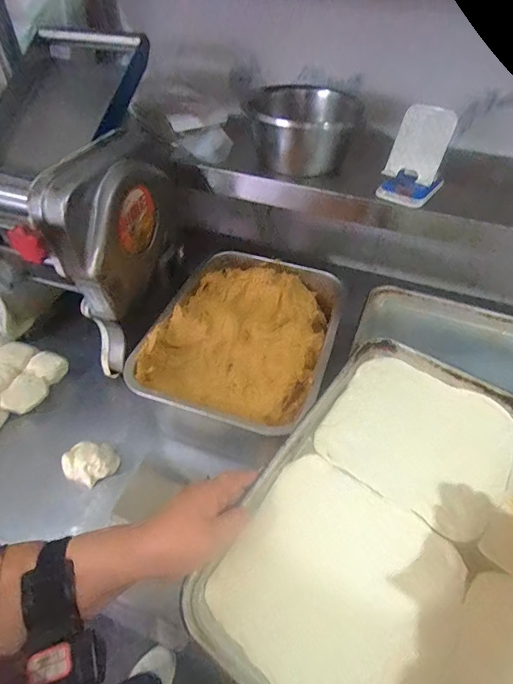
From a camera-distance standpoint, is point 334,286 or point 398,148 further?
point 334,286

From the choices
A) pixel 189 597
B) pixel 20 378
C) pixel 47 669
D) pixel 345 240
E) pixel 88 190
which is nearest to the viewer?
pixel 47 669

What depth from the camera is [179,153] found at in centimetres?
70.8

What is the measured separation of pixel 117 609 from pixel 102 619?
4.4 centimetres

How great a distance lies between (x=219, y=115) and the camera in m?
0.714

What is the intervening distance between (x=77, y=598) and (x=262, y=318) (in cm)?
43.0

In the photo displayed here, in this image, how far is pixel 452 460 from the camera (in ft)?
1.443

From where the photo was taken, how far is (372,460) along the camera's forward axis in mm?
439

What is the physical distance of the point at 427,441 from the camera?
457 millimetres

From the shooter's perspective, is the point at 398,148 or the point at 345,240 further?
the point at 345,240

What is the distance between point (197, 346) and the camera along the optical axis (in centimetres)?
60.7

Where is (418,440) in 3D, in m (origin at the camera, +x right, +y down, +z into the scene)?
(0.188, 0.114, 0.457)

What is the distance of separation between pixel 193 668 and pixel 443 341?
3.428 ft

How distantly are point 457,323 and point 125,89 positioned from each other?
620 millimetres

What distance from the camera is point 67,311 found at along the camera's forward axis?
781 millimetres

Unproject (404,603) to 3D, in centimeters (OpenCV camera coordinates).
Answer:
(13.1, 23.1, 34.9)

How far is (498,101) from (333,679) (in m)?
0.865

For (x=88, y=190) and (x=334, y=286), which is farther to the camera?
(x=334, y=286)

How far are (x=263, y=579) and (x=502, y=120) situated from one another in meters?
0.826

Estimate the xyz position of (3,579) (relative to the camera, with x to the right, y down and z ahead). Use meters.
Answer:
(-0.189, 0.177, 0.294)

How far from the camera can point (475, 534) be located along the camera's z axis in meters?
0.389

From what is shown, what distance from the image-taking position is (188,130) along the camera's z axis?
69.8cm

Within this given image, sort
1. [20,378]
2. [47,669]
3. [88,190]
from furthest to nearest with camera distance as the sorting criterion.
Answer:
[20,378]
[88,190]
[47,669]
